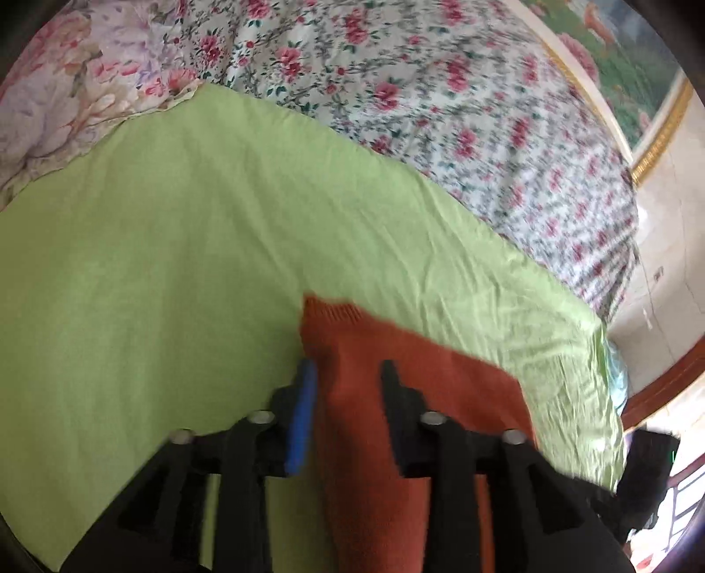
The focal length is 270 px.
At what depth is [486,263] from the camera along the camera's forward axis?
40.1 centimetres

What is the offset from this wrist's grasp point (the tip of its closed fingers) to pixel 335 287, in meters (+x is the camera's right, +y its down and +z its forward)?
(-0.011, -0.043, 0.116)

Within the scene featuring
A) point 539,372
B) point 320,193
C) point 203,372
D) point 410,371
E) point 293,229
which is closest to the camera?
point 203,372

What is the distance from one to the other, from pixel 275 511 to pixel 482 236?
0.467 metres

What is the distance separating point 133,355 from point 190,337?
4.4 centimetres

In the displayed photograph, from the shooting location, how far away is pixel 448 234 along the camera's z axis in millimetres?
372

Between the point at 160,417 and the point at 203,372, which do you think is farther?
the point at 203,372

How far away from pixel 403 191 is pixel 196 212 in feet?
0.894

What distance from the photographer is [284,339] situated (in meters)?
0.197

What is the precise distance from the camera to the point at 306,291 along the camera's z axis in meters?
0.229

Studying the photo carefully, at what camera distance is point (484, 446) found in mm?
67

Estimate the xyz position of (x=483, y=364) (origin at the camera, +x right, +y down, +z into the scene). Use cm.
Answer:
(13.5, 6.7, 24.1)

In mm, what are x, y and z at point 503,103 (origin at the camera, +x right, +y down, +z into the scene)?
(232, -286, 278)

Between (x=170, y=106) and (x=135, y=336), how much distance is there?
1.002 ft

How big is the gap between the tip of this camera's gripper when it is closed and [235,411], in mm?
82

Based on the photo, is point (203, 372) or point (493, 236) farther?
point (493, 236)

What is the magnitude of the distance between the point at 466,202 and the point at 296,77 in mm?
345

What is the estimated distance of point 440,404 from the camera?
18.9cm

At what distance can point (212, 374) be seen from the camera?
6.13 inches

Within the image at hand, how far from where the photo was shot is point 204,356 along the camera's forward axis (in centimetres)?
15.9

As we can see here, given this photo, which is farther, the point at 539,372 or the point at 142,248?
the point at 539,372

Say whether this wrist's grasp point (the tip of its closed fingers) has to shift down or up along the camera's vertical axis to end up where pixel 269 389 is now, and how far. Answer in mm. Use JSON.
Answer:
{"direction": "down", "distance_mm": 28}

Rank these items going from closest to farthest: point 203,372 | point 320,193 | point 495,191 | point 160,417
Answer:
point 160,417, point 203,372, point 320,193, point 495,191

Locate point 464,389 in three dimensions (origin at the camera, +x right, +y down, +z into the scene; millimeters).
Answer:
(101, 80, 210)

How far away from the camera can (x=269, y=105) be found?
0.303m

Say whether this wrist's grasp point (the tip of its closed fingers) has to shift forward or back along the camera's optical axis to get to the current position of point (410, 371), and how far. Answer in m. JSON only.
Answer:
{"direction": "forward", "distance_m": 0.061}

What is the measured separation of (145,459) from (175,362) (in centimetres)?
6.7
